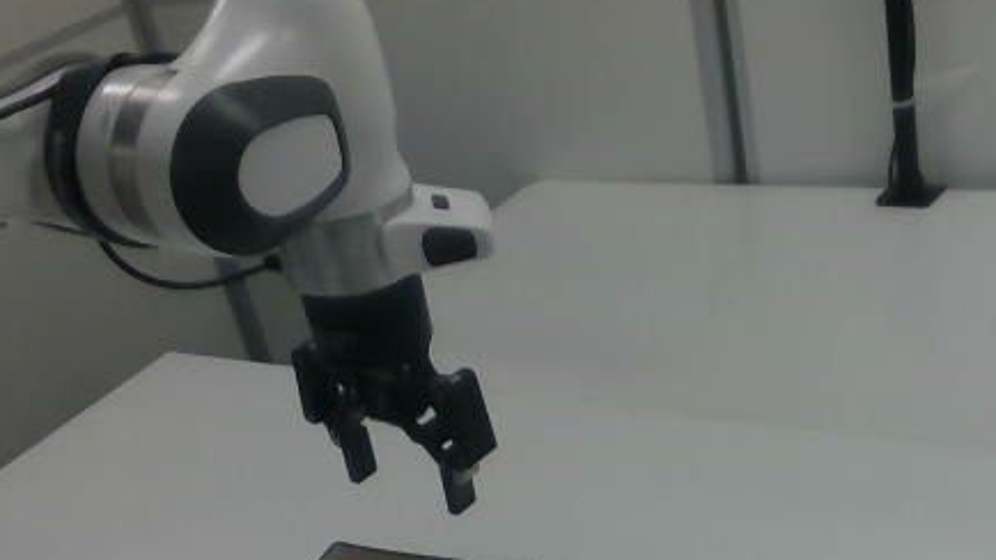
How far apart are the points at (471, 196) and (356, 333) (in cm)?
11.1
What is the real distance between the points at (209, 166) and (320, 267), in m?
0.13
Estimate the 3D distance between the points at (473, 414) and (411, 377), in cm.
4.5
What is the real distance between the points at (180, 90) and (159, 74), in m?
0.03
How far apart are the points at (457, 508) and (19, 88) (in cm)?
35.7
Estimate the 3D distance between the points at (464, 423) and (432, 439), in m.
0.03
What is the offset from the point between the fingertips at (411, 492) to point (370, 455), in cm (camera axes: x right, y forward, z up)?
-3.2, 2.1, 2.5
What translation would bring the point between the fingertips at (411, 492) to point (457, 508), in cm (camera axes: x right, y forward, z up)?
3.5, -3.5, -1.0
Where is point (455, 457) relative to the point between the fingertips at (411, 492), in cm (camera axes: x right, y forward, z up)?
3.7, -6.0, 2.2
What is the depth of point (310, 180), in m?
0.74
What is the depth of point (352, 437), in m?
0.95
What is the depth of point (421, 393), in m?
0.87
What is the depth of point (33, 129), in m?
0.74
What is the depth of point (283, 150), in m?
0.72
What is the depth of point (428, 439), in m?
0.89
